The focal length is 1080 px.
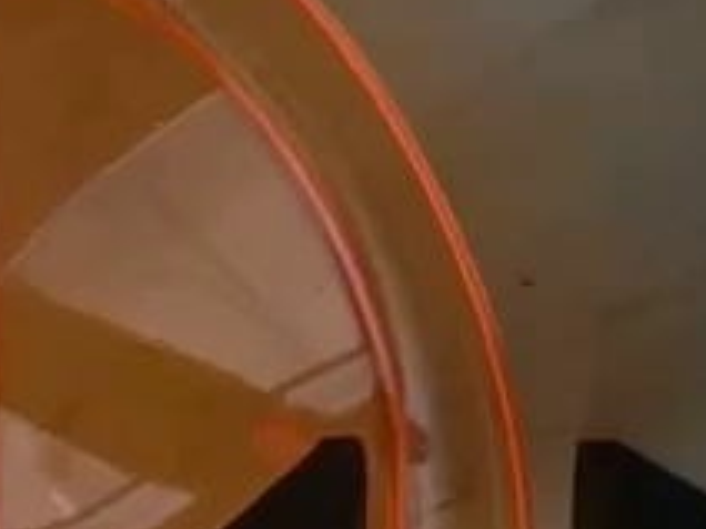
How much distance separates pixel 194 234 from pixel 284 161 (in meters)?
0.014

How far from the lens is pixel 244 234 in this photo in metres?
0.121

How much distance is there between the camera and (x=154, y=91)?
12.0 cm

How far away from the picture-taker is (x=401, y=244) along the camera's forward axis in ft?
0.378

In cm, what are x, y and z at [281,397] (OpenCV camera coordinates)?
(-0.8, 1.5, 12.3)

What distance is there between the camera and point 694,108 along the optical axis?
0.339 feet

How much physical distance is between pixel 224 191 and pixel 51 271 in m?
0.026

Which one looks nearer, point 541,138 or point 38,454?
point 541,138

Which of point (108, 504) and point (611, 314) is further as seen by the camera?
point (108, 504)

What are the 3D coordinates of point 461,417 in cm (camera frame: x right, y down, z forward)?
(1.2, 1.7, 11.7)

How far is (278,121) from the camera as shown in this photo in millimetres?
117

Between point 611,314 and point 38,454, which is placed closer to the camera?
point 611,314

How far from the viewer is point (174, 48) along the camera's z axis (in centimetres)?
11.8

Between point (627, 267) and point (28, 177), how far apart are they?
7.0cm

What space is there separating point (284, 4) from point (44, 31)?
2.9cm

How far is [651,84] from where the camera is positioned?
0.343ft

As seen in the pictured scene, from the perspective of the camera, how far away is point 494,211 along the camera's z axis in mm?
112

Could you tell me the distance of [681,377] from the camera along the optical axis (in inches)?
4.29

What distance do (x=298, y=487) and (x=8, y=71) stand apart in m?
0.066

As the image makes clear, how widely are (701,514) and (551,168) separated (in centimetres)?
4.0

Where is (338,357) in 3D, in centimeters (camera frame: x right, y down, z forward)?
(-0.2, 1.0, 12.0)
